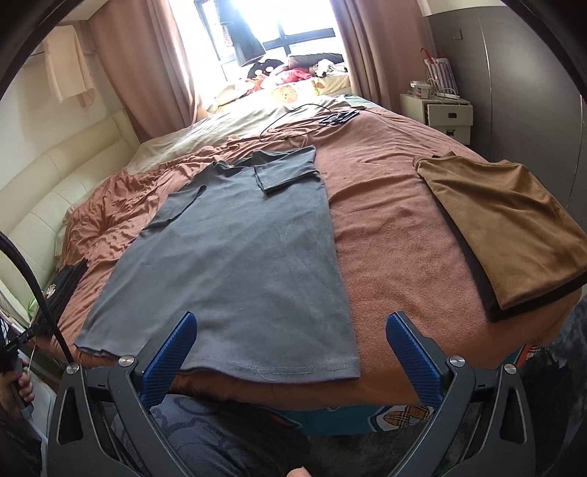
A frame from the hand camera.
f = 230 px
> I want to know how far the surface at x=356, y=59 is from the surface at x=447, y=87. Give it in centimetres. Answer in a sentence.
I'd say 67 cm.
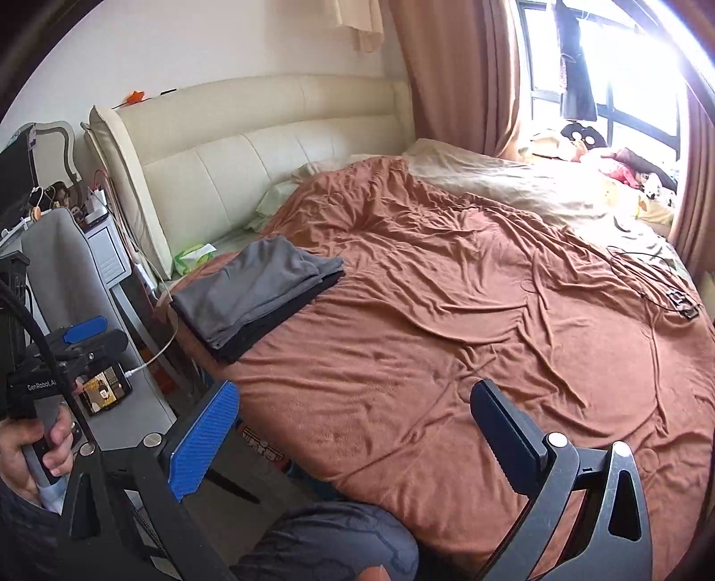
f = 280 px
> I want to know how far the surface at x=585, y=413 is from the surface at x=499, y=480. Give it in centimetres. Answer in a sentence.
I'd say 21 cm.
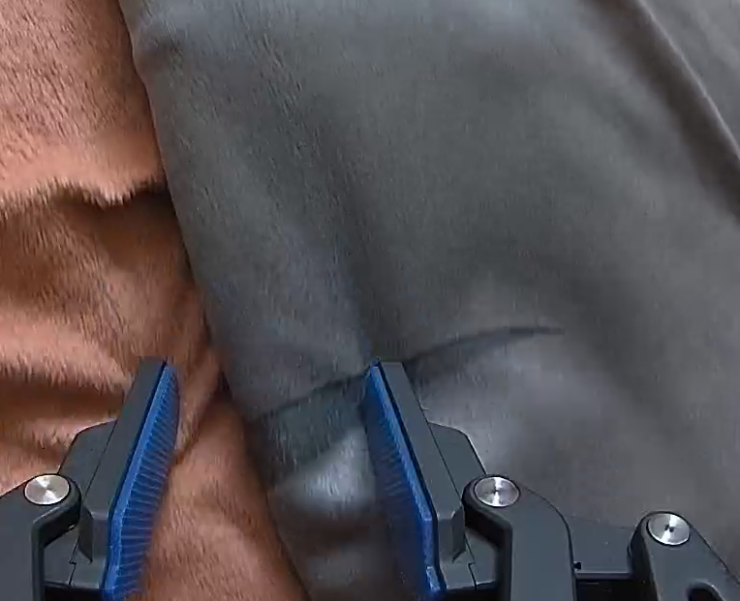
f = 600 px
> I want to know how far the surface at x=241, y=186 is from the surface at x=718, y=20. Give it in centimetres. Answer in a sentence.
I'd say 21 cm.
